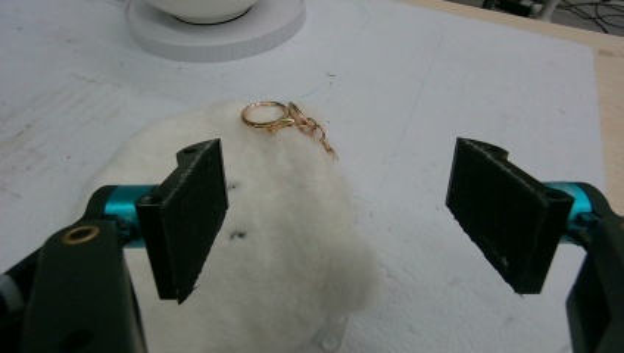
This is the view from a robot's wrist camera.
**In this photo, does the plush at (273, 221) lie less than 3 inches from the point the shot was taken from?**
Nope

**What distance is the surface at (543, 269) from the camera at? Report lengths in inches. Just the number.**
3.1

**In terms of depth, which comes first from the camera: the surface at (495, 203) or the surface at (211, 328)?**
surface at (495, 203)

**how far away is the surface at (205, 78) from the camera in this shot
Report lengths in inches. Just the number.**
9.8

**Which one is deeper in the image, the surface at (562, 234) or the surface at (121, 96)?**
surface at (121, 96)

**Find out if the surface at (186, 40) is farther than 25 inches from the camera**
Nope

